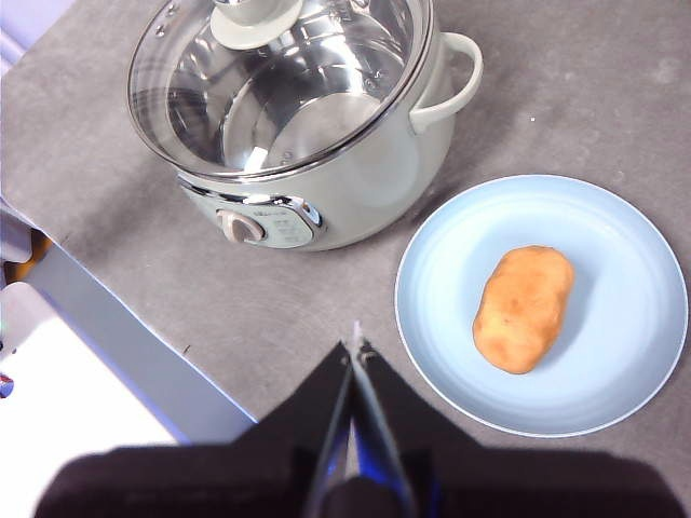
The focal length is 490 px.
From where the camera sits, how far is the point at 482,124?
1.486ft

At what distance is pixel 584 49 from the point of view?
45.2cm

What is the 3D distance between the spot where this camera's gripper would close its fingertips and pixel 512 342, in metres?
0.217

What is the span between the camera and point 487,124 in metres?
0.452

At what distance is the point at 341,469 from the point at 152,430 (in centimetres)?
37.8

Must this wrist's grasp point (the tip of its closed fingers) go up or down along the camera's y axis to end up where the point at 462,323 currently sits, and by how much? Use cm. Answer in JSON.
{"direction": "down", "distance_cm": 2.6}

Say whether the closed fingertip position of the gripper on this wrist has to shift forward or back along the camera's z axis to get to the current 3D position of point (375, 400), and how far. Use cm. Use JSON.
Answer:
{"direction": "back", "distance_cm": 3.9}

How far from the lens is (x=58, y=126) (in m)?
0.625

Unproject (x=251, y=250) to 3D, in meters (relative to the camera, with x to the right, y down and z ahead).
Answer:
(-0.100, -0.006, 0.471)

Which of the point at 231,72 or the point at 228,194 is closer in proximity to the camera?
the point at 228,194

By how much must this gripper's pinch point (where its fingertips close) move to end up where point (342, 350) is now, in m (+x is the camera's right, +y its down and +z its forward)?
(-0.003, -0.003, -0.012)

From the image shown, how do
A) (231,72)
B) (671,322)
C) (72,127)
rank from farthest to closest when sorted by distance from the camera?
(72,127) → (231,72) → (671,322)

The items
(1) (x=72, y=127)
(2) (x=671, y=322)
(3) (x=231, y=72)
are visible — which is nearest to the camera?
(2) (x=671, y=322)

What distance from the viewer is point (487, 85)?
468mm

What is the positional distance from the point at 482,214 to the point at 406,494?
355 mm

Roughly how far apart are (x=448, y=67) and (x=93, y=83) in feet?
1.662

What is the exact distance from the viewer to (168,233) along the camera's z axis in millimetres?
506

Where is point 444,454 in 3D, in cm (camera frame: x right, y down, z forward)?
(1.1, 2.3, 5.7)

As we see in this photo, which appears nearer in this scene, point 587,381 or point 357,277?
point 587,381

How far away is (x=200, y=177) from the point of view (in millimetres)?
347

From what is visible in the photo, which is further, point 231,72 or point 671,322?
point 231,72

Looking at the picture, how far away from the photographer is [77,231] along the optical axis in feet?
1.779

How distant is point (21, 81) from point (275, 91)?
46.1cm

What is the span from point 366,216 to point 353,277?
7.1 centimetres

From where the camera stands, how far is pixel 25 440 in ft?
1.499

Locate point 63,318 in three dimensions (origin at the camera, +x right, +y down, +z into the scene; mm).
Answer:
(-302, 64, 509)

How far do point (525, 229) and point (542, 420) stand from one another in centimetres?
14.8
